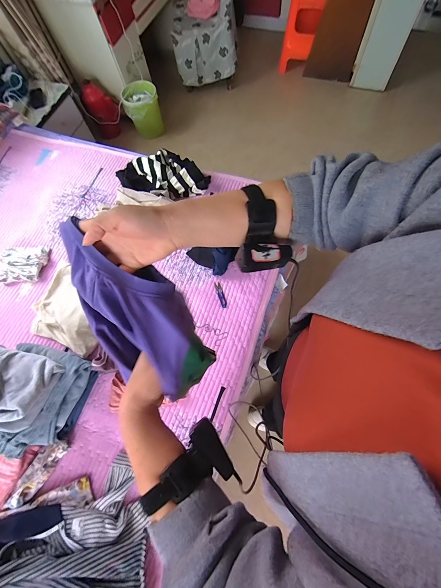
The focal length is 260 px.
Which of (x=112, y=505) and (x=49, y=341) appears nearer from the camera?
(x=112, y=505)

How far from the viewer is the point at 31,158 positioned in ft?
4.180

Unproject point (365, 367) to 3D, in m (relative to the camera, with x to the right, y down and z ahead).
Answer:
(0.119, 0.060, 0.214)

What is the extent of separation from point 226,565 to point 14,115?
1907mm

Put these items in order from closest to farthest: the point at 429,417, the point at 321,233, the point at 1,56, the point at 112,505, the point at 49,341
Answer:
1. the point at 429,417
2. the point at 321,233
3. the point at 112,505
4. the point at 49,341
5. the point at 1,56

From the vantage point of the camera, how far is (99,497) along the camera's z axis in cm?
71.3

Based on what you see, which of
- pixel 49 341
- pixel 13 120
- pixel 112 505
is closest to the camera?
pixel 112 505

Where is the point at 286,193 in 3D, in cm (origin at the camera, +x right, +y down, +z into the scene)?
(8.0, -12.1, 31.5)

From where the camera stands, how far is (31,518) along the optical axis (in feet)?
2.278

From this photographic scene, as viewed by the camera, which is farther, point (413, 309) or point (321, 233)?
point (321, 233)

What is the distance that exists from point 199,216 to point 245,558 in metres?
0.341

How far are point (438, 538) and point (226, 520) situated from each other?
0.613ft

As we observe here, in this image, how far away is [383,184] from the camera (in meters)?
0.251

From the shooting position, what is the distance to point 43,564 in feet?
2.081

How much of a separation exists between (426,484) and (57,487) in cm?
93.2

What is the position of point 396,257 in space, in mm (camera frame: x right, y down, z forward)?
(153, -32, 228)

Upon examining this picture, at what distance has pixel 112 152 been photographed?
48.93 inches

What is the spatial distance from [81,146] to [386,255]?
1.489m

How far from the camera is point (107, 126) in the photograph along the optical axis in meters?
1.909

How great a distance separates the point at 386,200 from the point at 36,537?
1036 millimetres

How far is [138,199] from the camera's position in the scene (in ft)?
3.386

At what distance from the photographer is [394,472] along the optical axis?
0.156 m

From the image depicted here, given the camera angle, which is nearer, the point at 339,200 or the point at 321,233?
the point at 339,200
